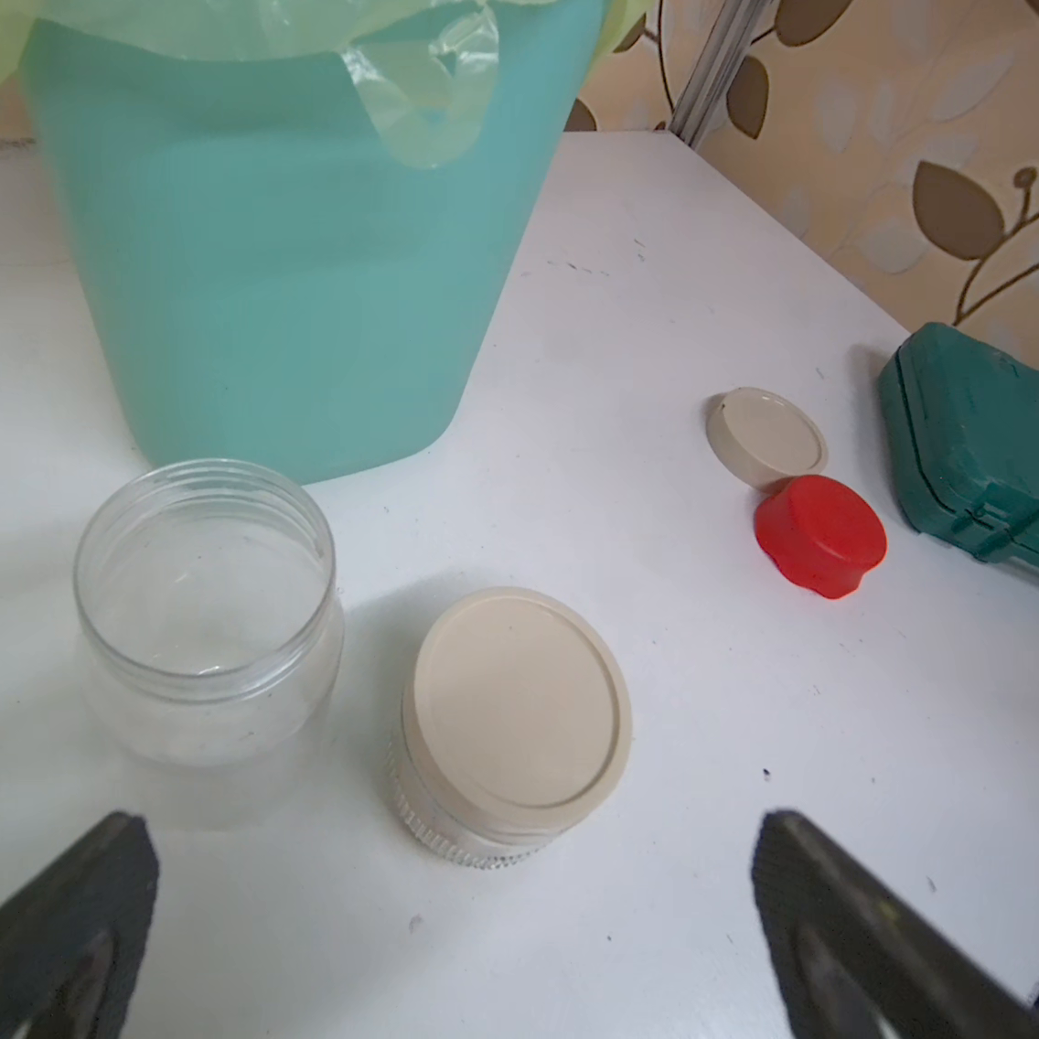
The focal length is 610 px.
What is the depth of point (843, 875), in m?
0.08
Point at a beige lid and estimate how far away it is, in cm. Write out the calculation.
Position in the image: (514, 710)
Endpoints: (403, 711), (629, 711)
Size in pixels = 629 - 403 = 226 px
Physical size ≈ 8.0 cm
Depth = focal length × physical size / size in pixels = 610 × 8.0 / 226 = 21.6 cm
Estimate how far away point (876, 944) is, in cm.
6.8
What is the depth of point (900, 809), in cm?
30.0
